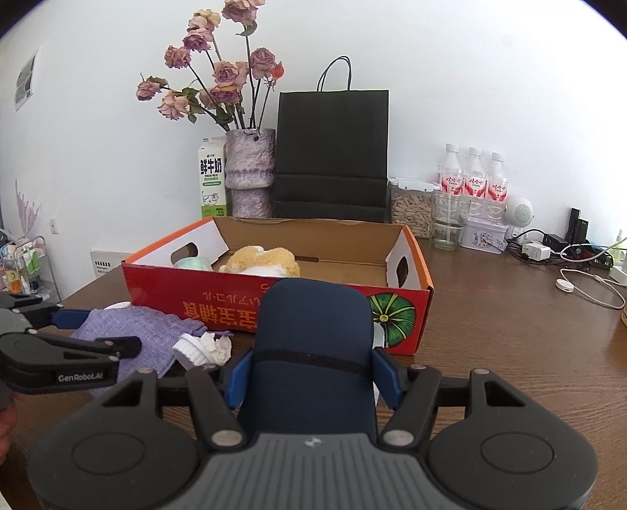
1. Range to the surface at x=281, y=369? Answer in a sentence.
The surface at x=281, y=369 appears at a camera distance of 121 millimetres.
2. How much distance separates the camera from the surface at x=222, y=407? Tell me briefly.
The surface at x=222, y=407 is at a depth of 68 millimetres.
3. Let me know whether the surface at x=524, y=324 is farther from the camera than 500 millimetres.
no
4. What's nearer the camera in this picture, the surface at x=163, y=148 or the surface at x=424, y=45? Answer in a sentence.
Measured from the camera, the closer of the surface at x=163, y=148 and the surface at x=424, y=45 is the surface at x=424, y=45.
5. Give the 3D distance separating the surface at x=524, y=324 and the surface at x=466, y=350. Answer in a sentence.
A string stretched from the surface at x=524, y=324 to the surface at x=466, y=350 would measure 122 millimetres.
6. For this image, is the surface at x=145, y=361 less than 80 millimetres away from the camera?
no
